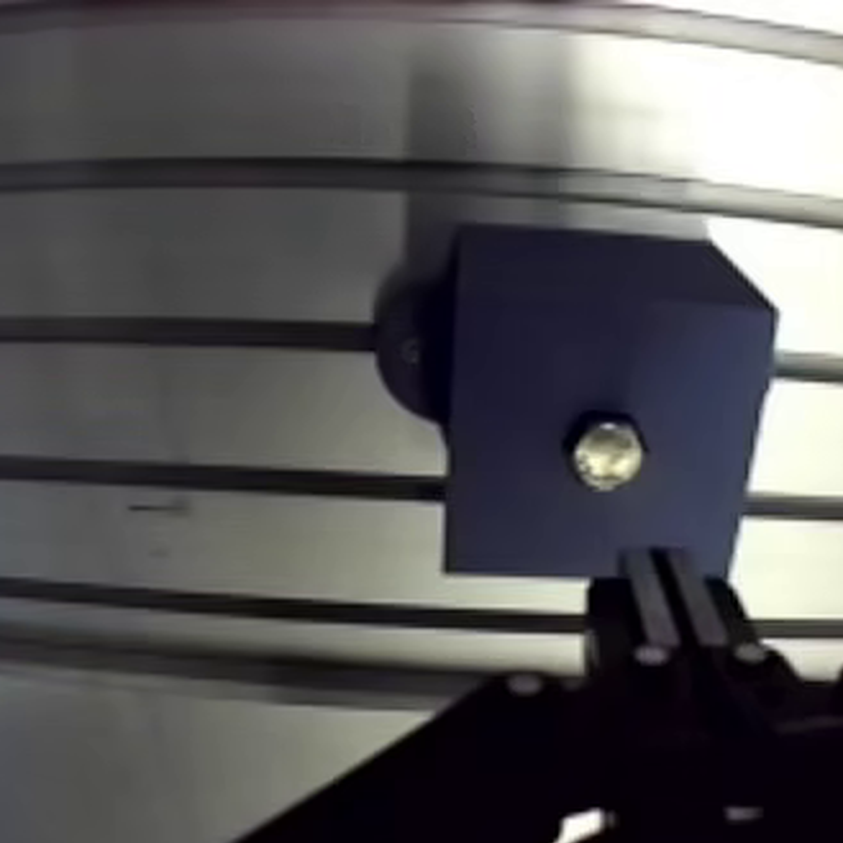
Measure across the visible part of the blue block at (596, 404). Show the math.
Physical size ≈ 7.3 cm
Edges: (450, 399), (760, 410)
Size in pixels = √((760 − 450)² + (410 − 399)²) = 310 px
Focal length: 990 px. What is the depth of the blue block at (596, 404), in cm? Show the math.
Depth = focal length × physical size / size in pixels = 990 × 7.3 / 310 = 23.3 cm
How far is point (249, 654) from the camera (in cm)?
34.9
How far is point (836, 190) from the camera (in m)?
0.270
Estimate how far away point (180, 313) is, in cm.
28.6
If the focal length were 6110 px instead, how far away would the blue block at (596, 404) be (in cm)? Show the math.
Depth = focal length × physical size / size in pixels = 6110 × 7.3 / 310 = 143.9 cm
